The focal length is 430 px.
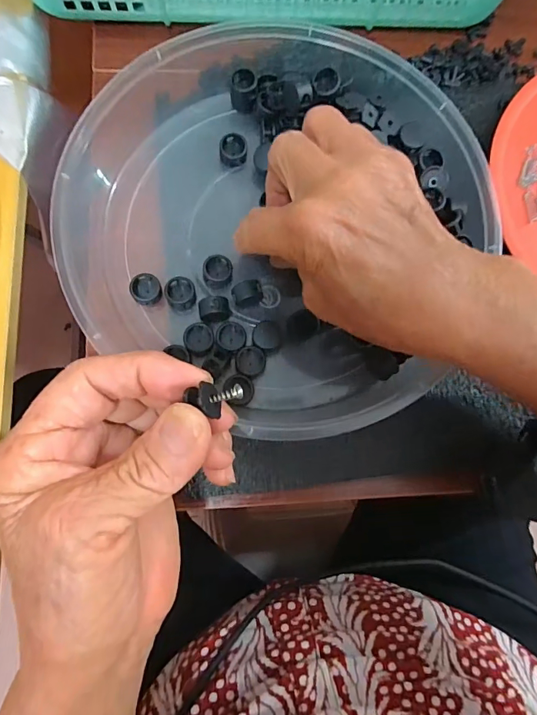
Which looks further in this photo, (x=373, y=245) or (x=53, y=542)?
(x=373, y=245)

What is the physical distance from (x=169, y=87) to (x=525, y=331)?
273mm

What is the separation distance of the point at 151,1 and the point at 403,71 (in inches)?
6.57

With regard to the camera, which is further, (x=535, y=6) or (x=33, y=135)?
(x=535, y=6)

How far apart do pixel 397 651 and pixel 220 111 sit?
362 mm

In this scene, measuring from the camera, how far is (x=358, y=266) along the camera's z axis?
171 millimetres

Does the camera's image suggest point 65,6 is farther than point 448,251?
Yes

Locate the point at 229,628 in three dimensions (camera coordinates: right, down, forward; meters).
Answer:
(-0.027, 0.187, 0.299)

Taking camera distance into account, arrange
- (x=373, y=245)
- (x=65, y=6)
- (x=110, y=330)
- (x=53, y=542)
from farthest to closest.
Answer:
(x=65, y=6) > (x=110, y=330) > (x=373, y=245) > (x=53, y=542)

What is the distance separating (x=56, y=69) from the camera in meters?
0.301

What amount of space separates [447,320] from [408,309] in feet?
0.050

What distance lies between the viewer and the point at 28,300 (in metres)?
0.279

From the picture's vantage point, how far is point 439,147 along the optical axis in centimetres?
25.7

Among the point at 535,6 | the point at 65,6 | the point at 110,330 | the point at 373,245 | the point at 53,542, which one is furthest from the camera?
the point at 535,6

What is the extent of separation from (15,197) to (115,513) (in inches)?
8.96

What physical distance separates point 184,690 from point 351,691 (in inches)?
4.26

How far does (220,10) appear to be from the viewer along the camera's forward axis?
0.927 ft

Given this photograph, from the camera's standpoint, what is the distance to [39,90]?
28.7cm

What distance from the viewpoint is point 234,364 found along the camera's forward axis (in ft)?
0.815

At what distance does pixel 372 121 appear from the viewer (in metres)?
0.261

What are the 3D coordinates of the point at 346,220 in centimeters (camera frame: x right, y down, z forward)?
(3.0, -5.3, 16.8)

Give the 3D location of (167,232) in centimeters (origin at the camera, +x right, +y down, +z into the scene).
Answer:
(-6.2, -7.7, 26.6)

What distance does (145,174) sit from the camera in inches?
10.57
